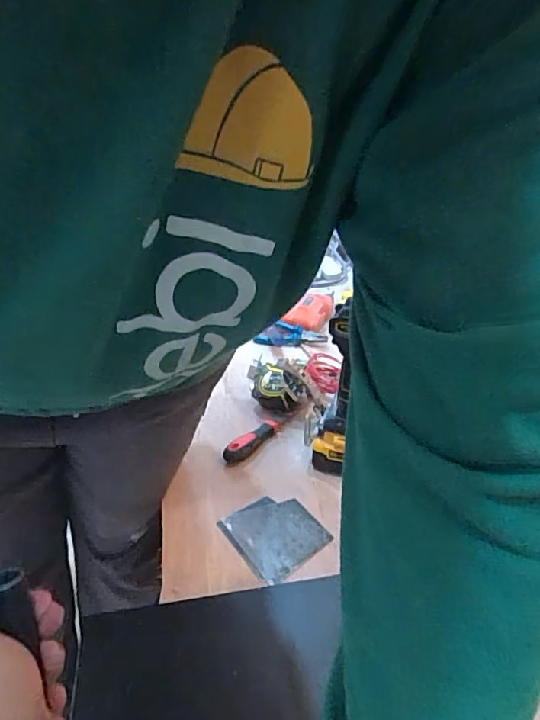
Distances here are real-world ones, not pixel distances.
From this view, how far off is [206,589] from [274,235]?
1.358 feet

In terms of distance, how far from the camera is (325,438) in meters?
0.65

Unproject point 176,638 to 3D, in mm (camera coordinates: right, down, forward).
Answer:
(-81, 241, 428)

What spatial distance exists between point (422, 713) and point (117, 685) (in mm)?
274

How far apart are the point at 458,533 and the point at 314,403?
57.2cm

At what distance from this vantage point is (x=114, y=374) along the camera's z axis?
28.2cm

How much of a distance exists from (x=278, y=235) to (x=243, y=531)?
0.44 meters

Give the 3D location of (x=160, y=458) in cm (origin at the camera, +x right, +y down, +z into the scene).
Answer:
(-13.0, 11.7, 58.4)

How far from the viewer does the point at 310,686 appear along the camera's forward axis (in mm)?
396

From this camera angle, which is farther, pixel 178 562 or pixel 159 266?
pixel 178 562

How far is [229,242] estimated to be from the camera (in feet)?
0.73

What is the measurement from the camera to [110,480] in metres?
0.56

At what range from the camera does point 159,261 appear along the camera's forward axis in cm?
23.0

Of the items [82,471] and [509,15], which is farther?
[82,471]

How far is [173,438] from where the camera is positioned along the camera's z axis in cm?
58.2

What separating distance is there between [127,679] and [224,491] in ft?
0.85

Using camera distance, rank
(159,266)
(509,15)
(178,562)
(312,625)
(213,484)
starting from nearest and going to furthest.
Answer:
1. (509,15)
2. (159,266)
3. (312,625)
4. (178,562)
5. (213,484)

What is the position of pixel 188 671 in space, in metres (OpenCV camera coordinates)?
(-0.068, 0.257, 0.408)

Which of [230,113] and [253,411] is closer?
[230,113]

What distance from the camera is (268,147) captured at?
186 millimetres

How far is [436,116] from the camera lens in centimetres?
16.7

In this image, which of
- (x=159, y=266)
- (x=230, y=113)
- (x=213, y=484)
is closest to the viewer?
(x=230, y=113)

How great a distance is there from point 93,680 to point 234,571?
0.17 meters
